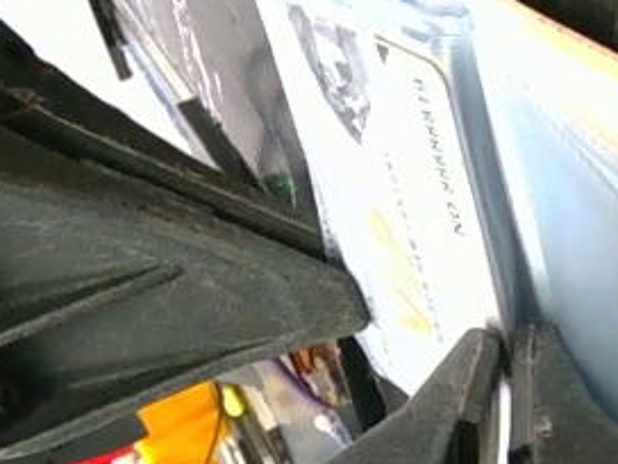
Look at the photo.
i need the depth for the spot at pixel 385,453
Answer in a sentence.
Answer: The z-distance from the camera to the spot at pixel 385,453 is 0.095 m.
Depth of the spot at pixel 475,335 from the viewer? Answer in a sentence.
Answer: In this image, the depth of the spot at pixel 475,335 is roughly 0.137 m.
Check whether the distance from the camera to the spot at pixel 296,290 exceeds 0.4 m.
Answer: No
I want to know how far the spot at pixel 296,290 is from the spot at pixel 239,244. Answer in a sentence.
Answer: The spot at pixel 296,290 and the spot at pixel 239,244 sit about 0.013 m from each other.
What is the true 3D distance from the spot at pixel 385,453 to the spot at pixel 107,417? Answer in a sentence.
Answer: A string stretched from the spot at pixel 385,453 to the spot at pixel 107,417 would measure 0.120 m.
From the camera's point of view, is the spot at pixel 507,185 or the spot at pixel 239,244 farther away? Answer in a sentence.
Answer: Of the spot at pixel 239,244 and the spot at pixel 507,185, the camera is farther from the spot at pixel 239,244.
